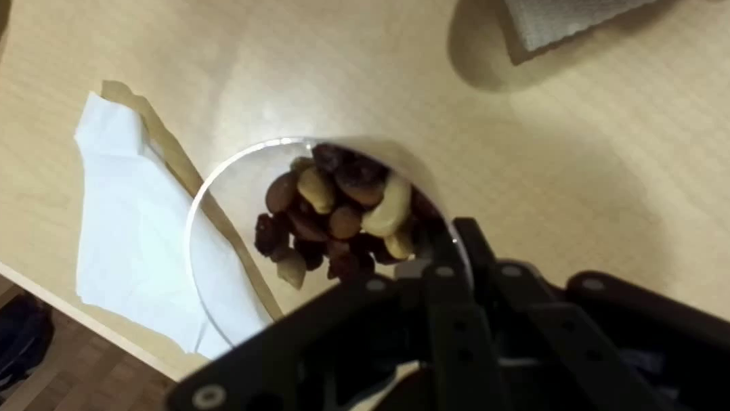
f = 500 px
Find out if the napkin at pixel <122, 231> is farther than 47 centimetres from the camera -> No.
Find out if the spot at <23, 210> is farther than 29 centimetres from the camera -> Yes.
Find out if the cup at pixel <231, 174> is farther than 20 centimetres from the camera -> Yes.
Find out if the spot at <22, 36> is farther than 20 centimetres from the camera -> Yes.
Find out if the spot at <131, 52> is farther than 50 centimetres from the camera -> No.
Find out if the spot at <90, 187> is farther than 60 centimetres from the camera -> No.
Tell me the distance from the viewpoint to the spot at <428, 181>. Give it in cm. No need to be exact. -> 31
